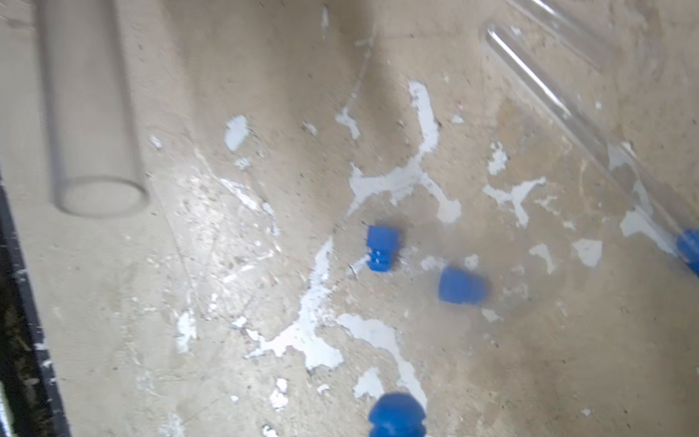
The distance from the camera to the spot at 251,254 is 20.5 centimeters.
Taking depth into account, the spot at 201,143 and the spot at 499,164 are 15.7 centimeters apart.
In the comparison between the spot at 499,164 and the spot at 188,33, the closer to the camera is the spot at 499,164.
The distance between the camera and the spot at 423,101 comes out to 20.3 centimeters.
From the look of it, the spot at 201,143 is 21.6 centimeters from the camera.
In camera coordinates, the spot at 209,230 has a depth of 21.0 centimeters.
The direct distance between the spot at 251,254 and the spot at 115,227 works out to 7.4 centimeters.
